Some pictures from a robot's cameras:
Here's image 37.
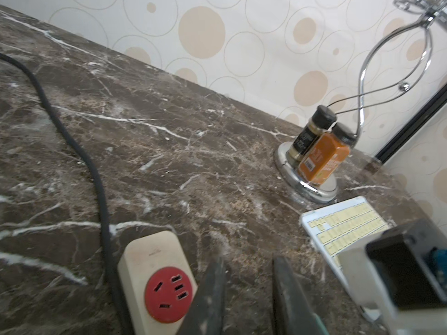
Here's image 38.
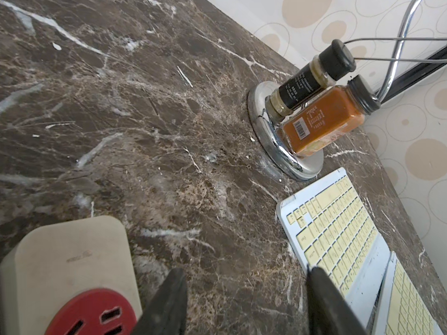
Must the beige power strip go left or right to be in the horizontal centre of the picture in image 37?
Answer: right
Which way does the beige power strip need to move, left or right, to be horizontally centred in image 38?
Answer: right
